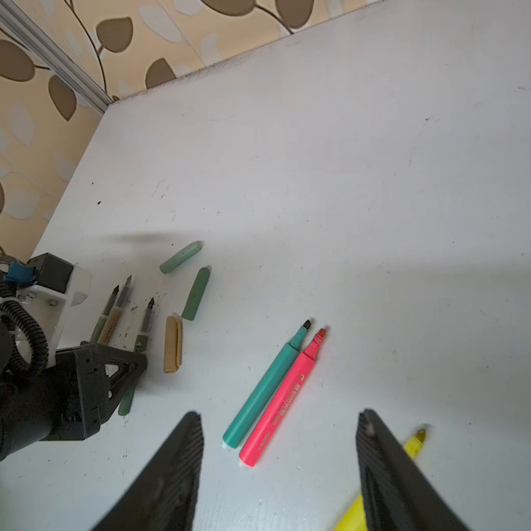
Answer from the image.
Relative to the hand, does the dark green pen near (140, 345) fall on the left or right?
A: right
B: left
Answer: B
What advance is still needed to bring the fingertips level with the green marker near (261, 395)?
A: 200 millimeters
B: 74 millimeters
C: 122 millimeters
Answer: C
how much distance between gripper fingers and the grey-green pen near (110, 303)
A: 391 millimeters
B: 191 millimeters
C: 801 millimeters
Answer: A
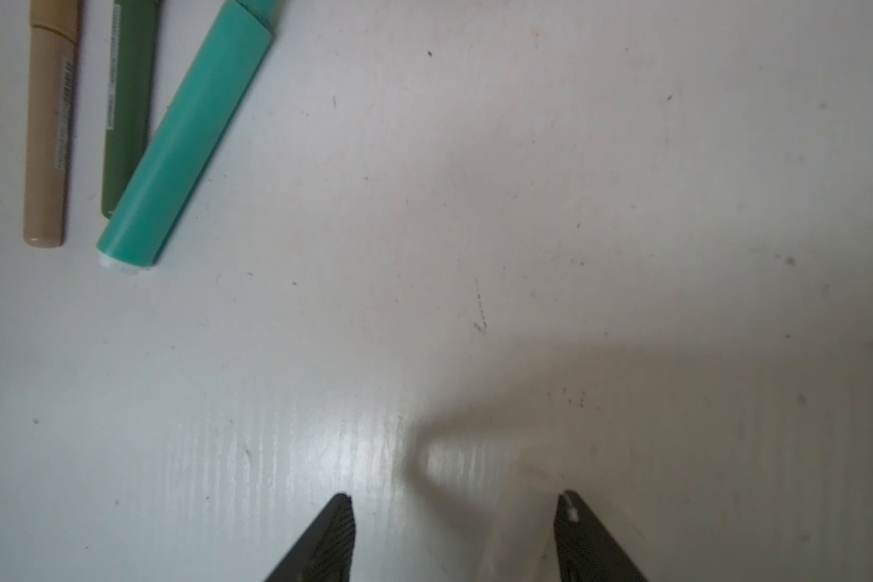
Relative to the hand, does the dark green pen near (128, 138) fall on the left or right?
A: right
B: left
Answer: B
What advance is still needed to bring the fingertips level with the tan pen near (46, 125)?
A: 46 millimeters
B: 94 millimeters
Answer: B
how much distance between gripper fingers and the teal-green marker near (238, 41)
A: 305 millimeters
B: 79 millimeters
C: 155 millimeters
Answer: C
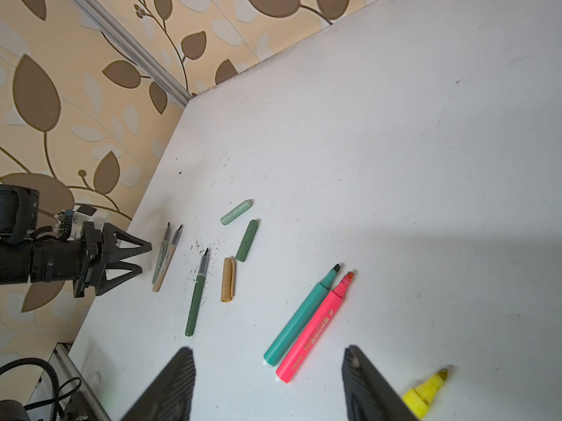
Relative to the hand, does the sage-green pen near (165, 241) fall on the left or right?
A: left
B: right
Answer: A
What advance is still needed to bring the fingertips level with the green marker near (300, 319)?
A: 127 millimeters
B: 67 millimeters
C: 35 millimeters
D: 19 millimeters
Answer: A
how much distance between gripper fingers and the dark green pen near (205, 257)
A: 226 millimeters
B: 322 millimeters
C: 159 millimeters
Answer: B
